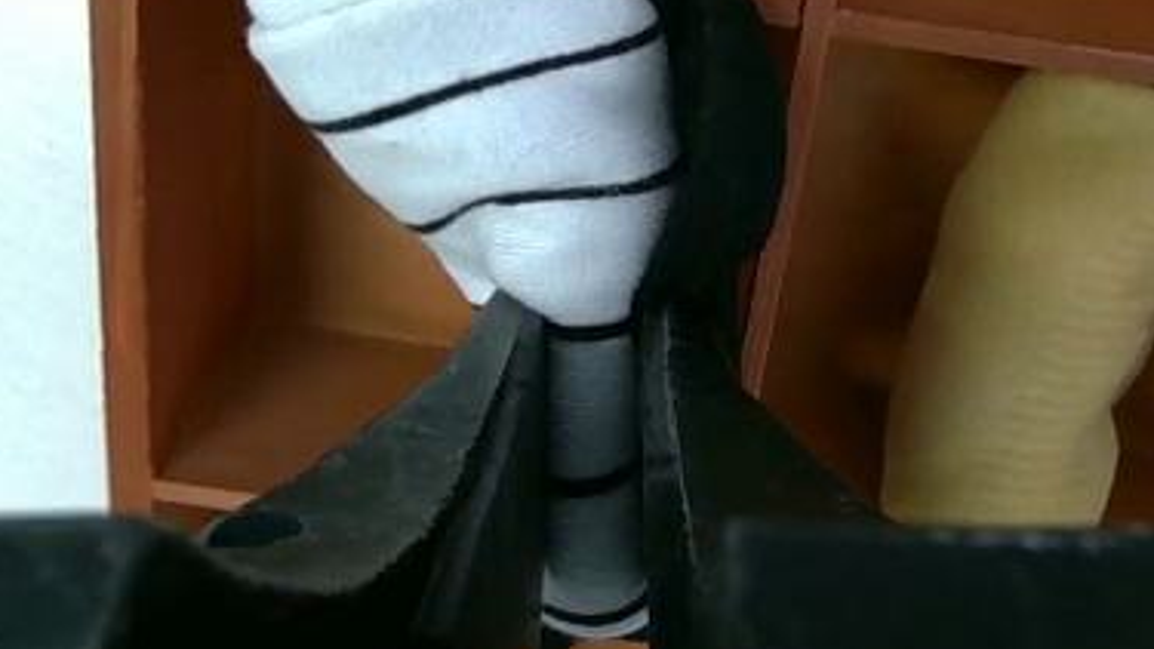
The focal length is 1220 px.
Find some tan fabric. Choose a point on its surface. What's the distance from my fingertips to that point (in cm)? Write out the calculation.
Where the fingertips would meet: pixel (600, 298), depth ≈ 14.9 cm
Tan fabric: pixel (1093, 198), depth ≈ 15.5 cm
Forward = object depth − fingertip depth = 15.5 − 14.9 = 0.6 cm
Right of the fingertips ≈ 6.3 cm
Down from the fingertips ≈ -1.2 cm
Distance = √(forward² + right² + down²) = √(0.6² + 6.3² + (-1.2)²) = 6.4 cm
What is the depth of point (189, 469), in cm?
17.5
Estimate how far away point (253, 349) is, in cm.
20.1
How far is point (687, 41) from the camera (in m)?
0.133
